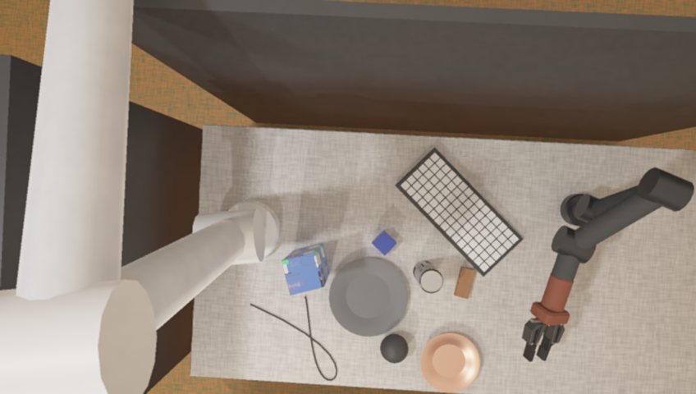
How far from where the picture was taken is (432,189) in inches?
46.72

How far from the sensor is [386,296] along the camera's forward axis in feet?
3.96

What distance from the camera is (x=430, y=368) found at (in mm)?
1200

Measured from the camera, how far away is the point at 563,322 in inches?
40.82

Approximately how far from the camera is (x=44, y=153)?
1.540ft

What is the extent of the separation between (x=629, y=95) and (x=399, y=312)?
68.7cm

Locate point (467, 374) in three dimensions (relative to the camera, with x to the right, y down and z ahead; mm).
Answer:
(283, 421, 1195)

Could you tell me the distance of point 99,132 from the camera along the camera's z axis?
1.614 ft

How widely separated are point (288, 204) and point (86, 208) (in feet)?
2.50

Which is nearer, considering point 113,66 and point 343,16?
point 113,66

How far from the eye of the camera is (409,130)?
71.54 inches

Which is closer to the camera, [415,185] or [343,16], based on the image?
[343,16]

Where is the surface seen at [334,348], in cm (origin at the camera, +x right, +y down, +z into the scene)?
(-3.3, 36.5, 121.5)

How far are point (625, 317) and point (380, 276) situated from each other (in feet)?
1.93

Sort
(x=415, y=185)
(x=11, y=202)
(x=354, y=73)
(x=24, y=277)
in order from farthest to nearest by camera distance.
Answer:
(x=415, y=185) > (x=354, y=73) > (x=11, y=202) > (x=24, y=277)

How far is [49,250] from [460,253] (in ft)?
3.07

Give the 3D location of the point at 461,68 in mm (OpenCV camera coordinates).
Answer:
(203, -230, 902)

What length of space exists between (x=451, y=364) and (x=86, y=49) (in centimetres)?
102.1

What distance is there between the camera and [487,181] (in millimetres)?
1200

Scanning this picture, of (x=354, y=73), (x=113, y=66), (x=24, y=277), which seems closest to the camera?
(x=24, y=277)

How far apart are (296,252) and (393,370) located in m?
0.38

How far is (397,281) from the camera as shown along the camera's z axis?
1194mm

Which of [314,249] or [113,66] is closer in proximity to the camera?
[113,66]
